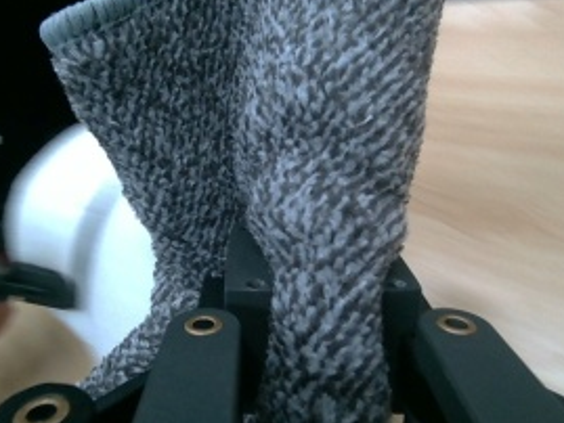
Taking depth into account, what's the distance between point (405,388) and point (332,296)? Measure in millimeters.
22 mm

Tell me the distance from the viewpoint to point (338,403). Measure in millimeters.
73 mm

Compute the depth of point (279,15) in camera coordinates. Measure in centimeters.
8.2 cm

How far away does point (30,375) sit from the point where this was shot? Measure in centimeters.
37.6 cm

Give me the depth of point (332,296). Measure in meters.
0.075 m

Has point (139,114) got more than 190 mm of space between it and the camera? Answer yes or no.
No

